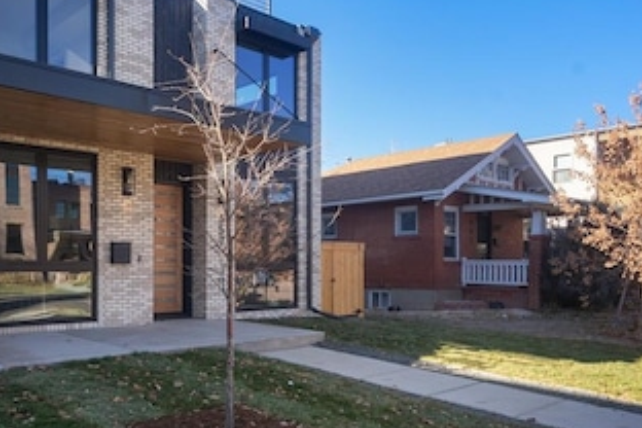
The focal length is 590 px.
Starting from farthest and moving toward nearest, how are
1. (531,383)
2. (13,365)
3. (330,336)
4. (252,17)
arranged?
(252,17), (330,336), (531,383), (13,365)

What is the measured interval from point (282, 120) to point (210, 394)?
588 cm

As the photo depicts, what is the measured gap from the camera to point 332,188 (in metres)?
24.6

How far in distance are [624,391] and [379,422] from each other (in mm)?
3961

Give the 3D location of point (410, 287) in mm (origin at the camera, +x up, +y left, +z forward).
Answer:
(-2533, -2919, 20469)

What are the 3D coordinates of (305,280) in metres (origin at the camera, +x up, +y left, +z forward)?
(-1.62, 0.42, 14.08)

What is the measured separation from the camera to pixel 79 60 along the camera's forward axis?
33.6ft

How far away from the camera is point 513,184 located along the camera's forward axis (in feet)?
78.7

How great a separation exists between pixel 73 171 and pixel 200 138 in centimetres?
235

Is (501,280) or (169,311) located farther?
(501,280)

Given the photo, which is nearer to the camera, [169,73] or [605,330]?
[169,73]

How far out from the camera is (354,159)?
97.0ft

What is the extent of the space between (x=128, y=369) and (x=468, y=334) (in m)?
8.06

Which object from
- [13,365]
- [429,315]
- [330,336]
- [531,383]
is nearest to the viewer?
[13,365]

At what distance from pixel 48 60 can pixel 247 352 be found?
5.90 metres

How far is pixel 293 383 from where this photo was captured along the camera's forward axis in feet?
23.0

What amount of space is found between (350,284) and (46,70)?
982cm

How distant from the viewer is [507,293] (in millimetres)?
20452

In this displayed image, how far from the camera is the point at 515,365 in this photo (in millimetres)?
9491

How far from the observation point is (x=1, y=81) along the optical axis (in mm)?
6754

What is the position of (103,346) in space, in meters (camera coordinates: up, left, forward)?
(-1.88, 3.09, 7.94)

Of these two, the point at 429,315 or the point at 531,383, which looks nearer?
the point at 531,383

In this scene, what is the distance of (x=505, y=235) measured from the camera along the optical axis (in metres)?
23.8
